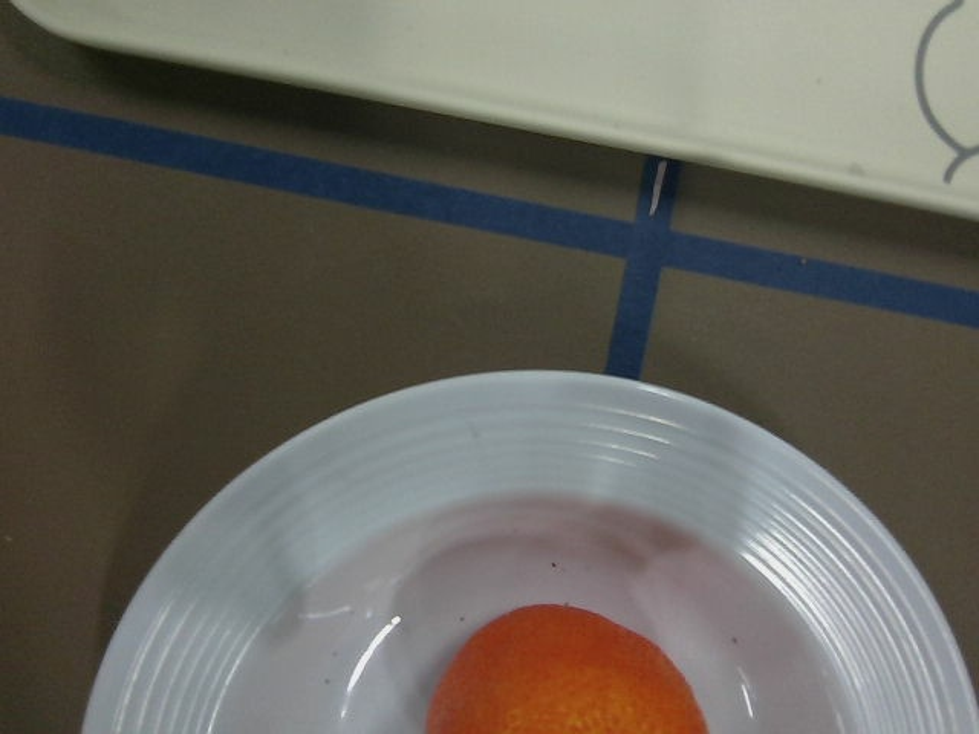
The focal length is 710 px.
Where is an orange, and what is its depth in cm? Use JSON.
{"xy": [568, 673], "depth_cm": 15.5}
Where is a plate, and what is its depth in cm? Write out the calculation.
Location: (505, 427)
Opposite edges: (164, 552), (904, 552)
Size in the image = 904 - 164 = 740 px
Actual size ~ 17.1 cm
Distance = focal length * actual size / size in the image = 710 * 17.1 / 740 = 16.4 cm
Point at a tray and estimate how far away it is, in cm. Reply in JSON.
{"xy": [614, 60], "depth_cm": 19.3}
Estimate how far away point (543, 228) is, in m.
0.197
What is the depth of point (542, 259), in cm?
19.7
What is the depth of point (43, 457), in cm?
19.6
